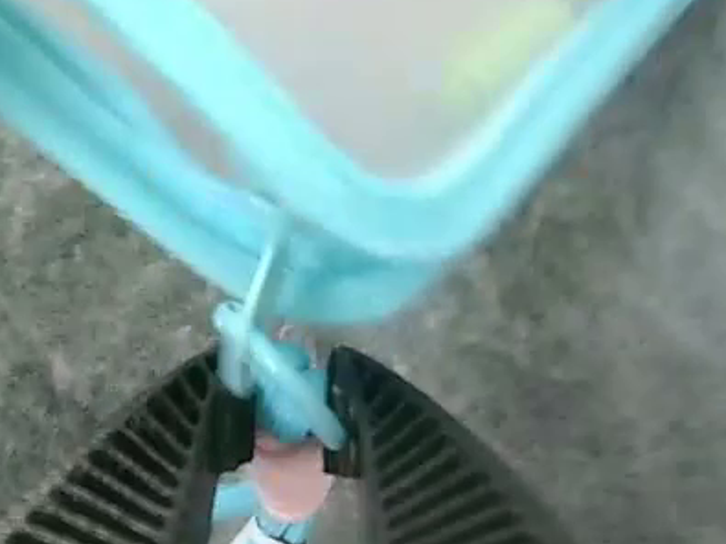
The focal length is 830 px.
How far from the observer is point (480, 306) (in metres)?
0.219

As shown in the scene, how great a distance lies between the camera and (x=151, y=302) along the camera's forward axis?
21.8cm

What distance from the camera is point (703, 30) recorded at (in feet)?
0.783

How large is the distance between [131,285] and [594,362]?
4.83 inches

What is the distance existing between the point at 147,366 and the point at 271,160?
0.115 meters

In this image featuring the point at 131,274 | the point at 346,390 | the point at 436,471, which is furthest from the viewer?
the point at 131,274

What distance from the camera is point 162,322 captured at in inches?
8.54

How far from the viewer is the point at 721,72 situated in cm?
23.6

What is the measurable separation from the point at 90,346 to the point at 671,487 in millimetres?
151

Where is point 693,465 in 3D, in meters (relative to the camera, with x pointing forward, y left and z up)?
(0.212, -0.082, -0.048)

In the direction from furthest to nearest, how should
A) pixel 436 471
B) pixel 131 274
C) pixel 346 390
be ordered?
1. pixel 131 274
2. pixel 346 390
3. pixel 436 471

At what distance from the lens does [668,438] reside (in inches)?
8.38

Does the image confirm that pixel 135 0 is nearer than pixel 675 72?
Yes

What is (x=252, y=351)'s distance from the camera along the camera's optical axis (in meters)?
0.124

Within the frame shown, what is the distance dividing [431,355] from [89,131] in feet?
0.378

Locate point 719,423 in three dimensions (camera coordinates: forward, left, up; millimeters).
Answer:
(214, -90, -38)

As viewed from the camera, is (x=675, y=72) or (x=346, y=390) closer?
(x=346, y=390)

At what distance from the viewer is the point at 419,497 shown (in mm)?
101

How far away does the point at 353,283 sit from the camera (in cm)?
13.6

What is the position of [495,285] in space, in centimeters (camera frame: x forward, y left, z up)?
(22.0, -3.5, -0.4)

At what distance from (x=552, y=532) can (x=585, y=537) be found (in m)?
0.125

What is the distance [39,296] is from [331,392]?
0.120 meters
